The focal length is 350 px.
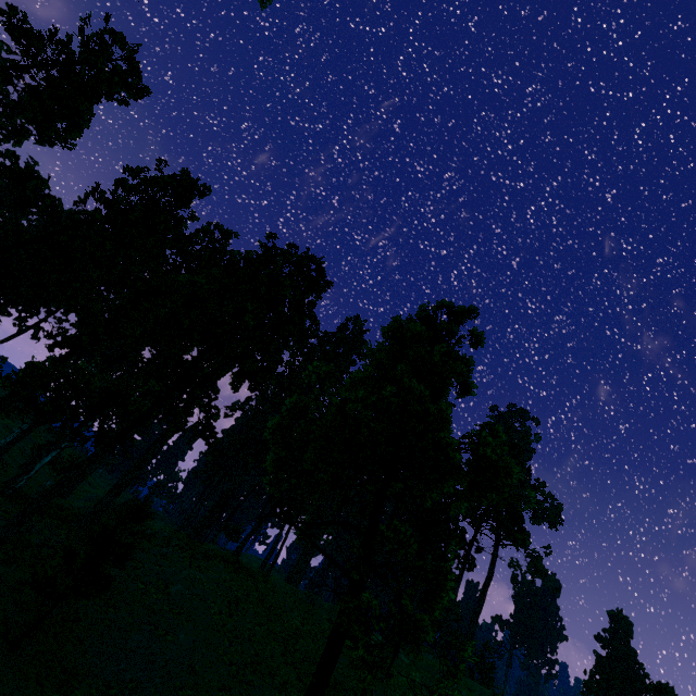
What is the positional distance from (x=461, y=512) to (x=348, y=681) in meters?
23.1

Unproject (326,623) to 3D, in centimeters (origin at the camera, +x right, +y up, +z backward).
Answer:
(-184, -2393, -3020)

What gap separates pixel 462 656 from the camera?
7367 millimetres

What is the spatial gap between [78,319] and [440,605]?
37773 millimetres

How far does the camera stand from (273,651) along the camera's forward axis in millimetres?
23469

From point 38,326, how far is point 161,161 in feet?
106

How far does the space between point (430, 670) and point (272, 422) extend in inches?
1335

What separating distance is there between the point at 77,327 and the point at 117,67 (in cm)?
2484

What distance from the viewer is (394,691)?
26.9 meters

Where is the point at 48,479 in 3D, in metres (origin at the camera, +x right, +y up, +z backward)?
(-43.93, -19.22, -51.03)

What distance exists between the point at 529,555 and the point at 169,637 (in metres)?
68.1

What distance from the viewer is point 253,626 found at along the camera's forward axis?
23766mm

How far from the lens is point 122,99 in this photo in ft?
113

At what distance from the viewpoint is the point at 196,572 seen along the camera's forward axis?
24250 mm

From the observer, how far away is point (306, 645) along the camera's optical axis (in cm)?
2650

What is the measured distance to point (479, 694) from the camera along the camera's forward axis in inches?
1224

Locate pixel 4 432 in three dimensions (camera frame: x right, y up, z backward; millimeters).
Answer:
(-53333, -13101, -54094)

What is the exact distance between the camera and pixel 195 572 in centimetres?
2419
